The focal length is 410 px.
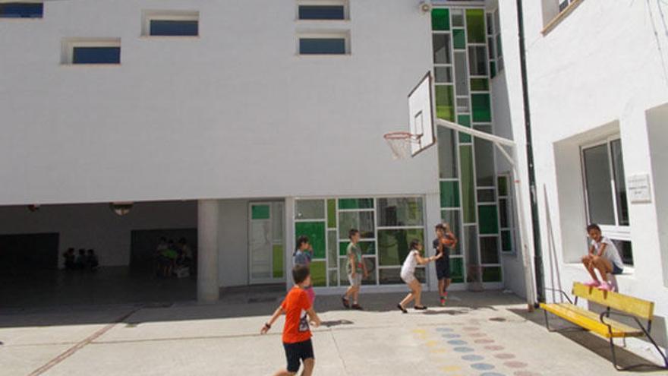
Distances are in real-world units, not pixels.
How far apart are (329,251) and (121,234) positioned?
13.8 metres

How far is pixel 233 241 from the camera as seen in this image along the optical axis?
41.9 ft

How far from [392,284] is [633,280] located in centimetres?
611

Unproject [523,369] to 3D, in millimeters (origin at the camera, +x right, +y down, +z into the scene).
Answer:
(2537, 2431, 5535)

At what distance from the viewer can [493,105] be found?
11531 mm

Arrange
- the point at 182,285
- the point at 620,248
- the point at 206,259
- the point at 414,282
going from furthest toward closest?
the point at 182,285 → the point at 206,259 → the point at 414,282 → the point at 620,248

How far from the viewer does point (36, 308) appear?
35.9 ft

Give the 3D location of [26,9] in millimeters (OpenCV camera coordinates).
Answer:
(-8573, -4969, 11508)

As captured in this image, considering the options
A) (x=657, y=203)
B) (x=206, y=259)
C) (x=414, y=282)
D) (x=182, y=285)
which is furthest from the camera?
(x=182, y=285)

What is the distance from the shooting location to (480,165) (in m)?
11.8

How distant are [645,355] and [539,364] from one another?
5.17 ft

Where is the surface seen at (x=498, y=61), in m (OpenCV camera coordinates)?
(4.53, -3.47, 11.38)

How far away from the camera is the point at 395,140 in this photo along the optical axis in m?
10.1

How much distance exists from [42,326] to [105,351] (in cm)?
308

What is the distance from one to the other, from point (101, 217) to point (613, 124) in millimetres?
21105

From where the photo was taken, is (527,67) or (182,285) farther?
(182,285)

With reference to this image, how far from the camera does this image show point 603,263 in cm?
641

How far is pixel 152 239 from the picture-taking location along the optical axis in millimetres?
20547

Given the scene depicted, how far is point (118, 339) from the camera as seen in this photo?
7.69 meters

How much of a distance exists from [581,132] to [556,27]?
222 centimetres

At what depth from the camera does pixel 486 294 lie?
10.6 meters

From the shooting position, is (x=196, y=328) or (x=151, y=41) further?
(x=151, y=41)
